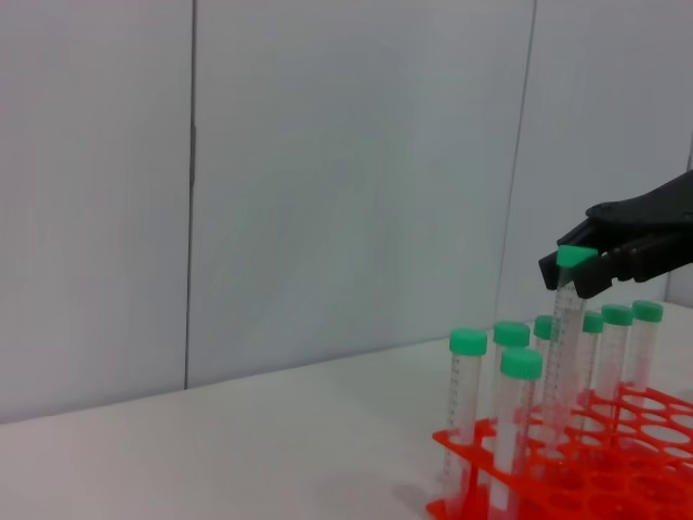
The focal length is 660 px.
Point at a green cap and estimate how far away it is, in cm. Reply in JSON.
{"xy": [521, 363], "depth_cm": 34.1}
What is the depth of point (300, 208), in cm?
59.5
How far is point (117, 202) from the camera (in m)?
0.500
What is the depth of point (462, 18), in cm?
65.6
